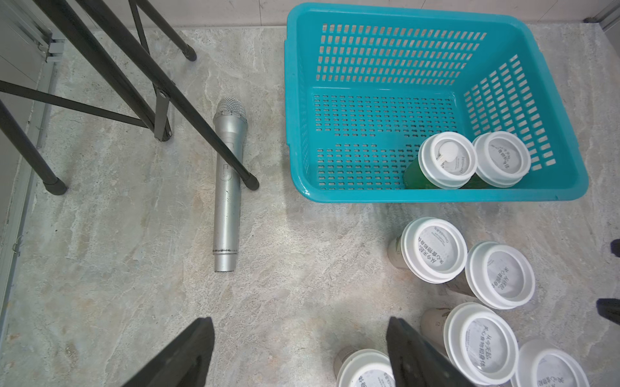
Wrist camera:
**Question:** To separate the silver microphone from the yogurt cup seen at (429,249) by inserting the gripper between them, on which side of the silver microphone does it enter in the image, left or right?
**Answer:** right

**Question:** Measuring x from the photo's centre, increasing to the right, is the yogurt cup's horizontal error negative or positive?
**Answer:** positive

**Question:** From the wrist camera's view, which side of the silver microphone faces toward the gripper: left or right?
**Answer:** right

